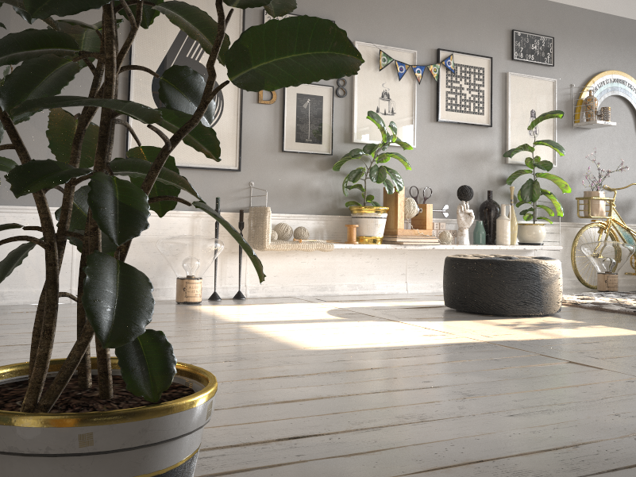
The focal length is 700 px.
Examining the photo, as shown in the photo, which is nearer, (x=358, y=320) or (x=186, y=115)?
(x=186, y=115)

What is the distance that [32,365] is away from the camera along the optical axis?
39.3 inches

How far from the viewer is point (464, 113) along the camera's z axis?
5.87m

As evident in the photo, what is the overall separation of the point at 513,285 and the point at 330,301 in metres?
1.27

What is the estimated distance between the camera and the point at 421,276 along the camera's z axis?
5.71 meters

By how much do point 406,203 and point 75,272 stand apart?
7.92 feet

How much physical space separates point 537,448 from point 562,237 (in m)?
5.05

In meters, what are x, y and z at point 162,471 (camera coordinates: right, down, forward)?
(-0.19, 0.29, 0.90)

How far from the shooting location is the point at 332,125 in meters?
5.26

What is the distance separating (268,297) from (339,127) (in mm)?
1394

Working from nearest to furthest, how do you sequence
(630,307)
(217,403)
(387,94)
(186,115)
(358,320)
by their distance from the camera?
(186,115) < (217,403) < (358,320) < (630,307) < (387,94)

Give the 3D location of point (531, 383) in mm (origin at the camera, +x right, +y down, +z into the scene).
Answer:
(719, 486, 2430)

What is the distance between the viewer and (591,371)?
2670mm

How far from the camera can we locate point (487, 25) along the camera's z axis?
5988mm

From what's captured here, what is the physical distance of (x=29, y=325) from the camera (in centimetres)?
343

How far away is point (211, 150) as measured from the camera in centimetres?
102

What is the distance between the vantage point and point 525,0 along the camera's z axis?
6.19 metres

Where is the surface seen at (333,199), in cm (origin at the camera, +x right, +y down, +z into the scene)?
(12, -30, 531)

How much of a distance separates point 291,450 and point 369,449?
0.18m

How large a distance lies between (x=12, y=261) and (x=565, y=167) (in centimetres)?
612

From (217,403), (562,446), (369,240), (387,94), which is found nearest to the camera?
(562,446)

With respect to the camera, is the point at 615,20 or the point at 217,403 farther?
the point at 615,20

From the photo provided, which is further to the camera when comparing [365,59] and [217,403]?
[365,59]
